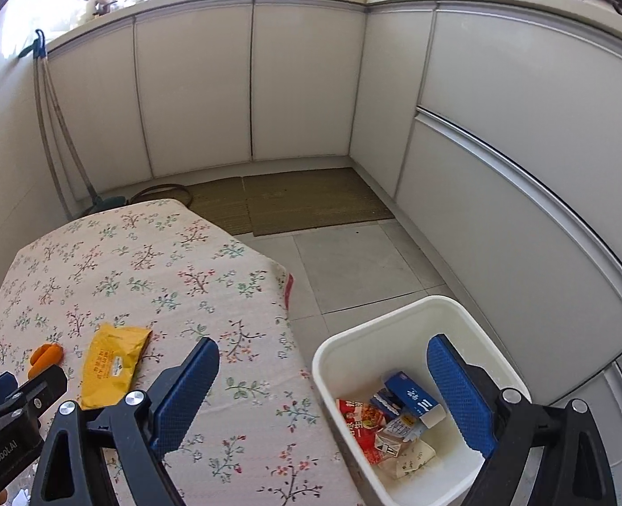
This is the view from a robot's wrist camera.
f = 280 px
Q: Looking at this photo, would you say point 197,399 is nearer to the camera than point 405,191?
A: Yes
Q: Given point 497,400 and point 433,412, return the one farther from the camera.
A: Point 433,412 sits farther back.
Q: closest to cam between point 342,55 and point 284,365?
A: Point 284,365 is closer to the camera.
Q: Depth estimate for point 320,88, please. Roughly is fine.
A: 89 cm, roughly.
